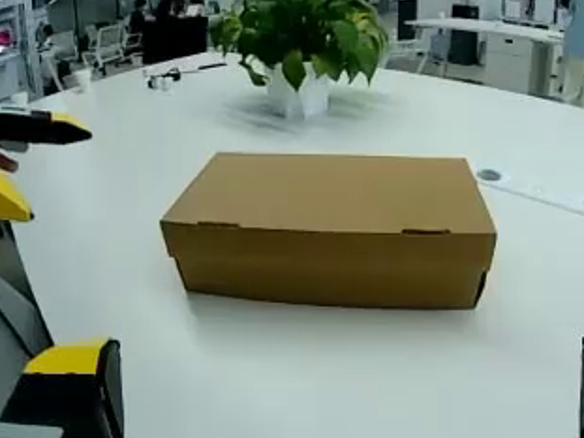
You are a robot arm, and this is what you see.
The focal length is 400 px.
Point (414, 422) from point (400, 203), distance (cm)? About 18.8 cm apart.
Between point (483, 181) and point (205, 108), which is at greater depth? Probably point (205, 108).
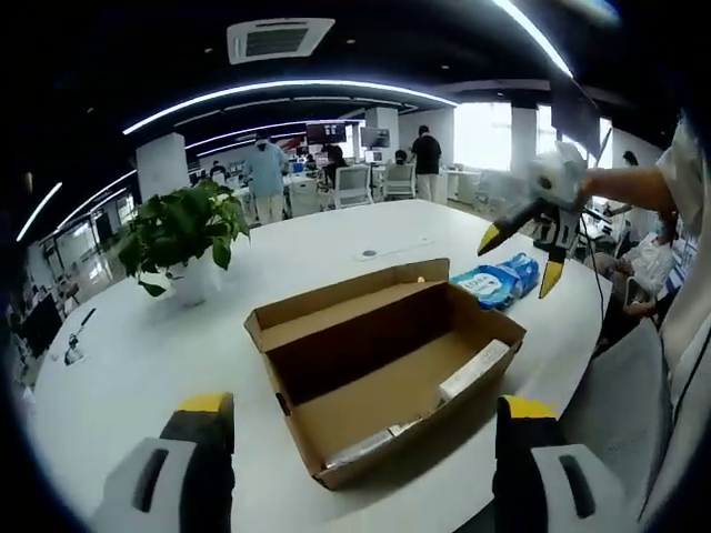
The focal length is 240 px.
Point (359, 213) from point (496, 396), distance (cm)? About 96.1 cm apart.
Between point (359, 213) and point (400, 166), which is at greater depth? Probably point (400, 166).
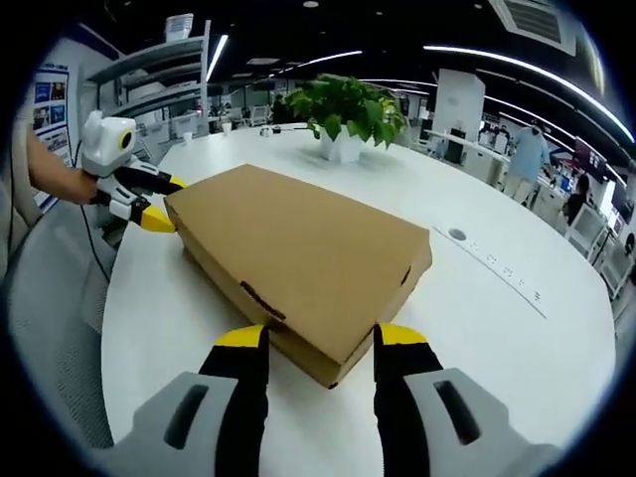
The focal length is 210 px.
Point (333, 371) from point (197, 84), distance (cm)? About 232.6 cm apart.
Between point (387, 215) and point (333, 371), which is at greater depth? Probably point (387, 215).
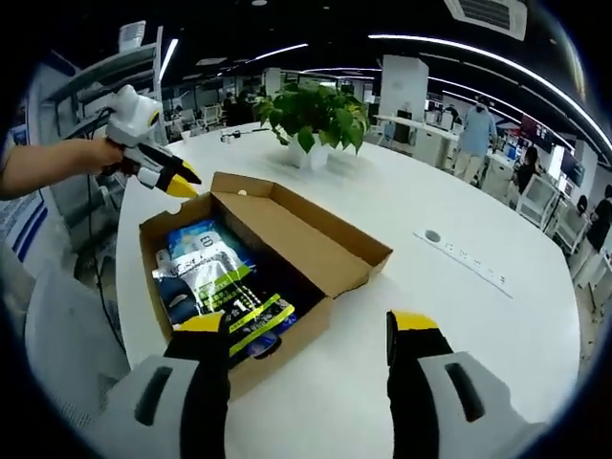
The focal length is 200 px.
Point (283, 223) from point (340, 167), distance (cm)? About 42.9 cm apart.
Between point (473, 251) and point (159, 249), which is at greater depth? Probably point (473, 251).
